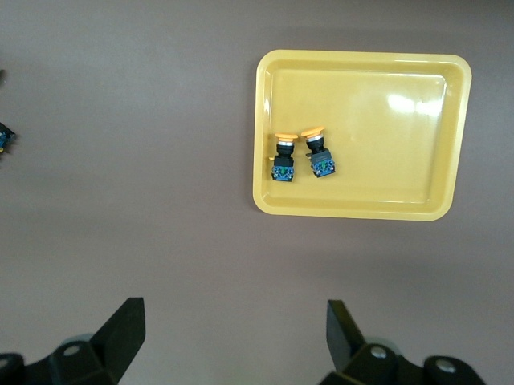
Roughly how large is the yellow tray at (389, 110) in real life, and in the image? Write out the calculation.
Physical size ≈ 33.7 cm
Edge pixels: (254, 130), (461, 138)
Size in the image = √((461 − 254)² + (138 − 130)²) = 207 px
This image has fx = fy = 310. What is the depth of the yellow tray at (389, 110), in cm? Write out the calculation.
Distance from the camera = focal length × physical size ÷ size in the image = 310 × 33.7 ÷ 207 = 50.5 cm
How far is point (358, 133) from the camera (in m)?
0.53
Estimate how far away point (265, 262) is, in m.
0.58
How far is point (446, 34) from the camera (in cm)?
49.1
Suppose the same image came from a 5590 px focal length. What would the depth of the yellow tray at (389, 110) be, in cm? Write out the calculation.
Distance from the camera = focal length × physical size ÷ size in the image = 5590 × 33.7 ÷ 207 = 910.1 cm
